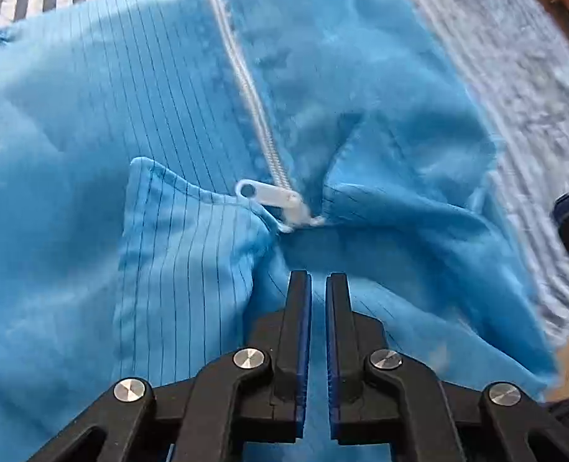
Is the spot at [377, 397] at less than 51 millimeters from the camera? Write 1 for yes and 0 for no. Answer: 0
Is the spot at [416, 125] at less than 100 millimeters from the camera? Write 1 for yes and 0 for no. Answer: 0
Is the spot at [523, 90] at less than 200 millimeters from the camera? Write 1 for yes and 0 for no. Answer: 0
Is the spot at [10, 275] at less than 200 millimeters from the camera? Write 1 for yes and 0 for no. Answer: 1
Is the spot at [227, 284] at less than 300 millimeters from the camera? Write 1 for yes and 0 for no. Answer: 1
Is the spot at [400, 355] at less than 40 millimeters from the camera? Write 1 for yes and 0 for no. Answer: 0
